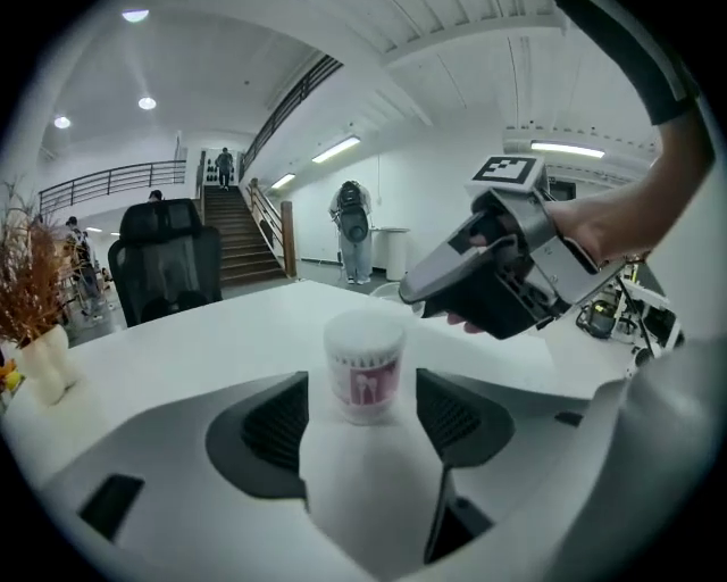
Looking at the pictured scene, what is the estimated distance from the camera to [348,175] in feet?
10.001

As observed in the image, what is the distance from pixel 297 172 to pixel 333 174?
53.36 inches

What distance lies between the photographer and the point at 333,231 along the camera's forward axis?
3.678m

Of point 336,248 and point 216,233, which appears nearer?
point 216,233

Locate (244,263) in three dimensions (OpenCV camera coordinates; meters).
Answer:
(-1.951, -0.443, 2.434)

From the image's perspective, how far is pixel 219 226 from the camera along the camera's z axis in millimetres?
2685

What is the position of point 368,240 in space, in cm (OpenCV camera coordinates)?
(4.7, -68.7, 229.6)

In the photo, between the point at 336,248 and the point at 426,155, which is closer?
the point at 426,155

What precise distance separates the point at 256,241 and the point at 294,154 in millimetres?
1995

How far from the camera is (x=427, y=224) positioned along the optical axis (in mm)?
2363

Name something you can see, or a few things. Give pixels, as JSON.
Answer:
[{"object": "white table", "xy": [192, 341]}, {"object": "round plastic cotton swab container", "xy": [365, 370]}]

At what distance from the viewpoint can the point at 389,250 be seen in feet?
7.762

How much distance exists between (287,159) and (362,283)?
3.309 m

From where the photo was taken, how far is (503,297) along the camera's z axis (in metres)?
0.126

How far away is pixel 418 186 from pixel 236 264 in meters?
3.055

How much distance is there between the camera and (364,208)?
6.240 feet

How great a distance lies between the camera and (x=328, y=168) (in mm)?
3308

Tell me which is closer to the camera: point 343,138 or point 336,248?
point 343,138
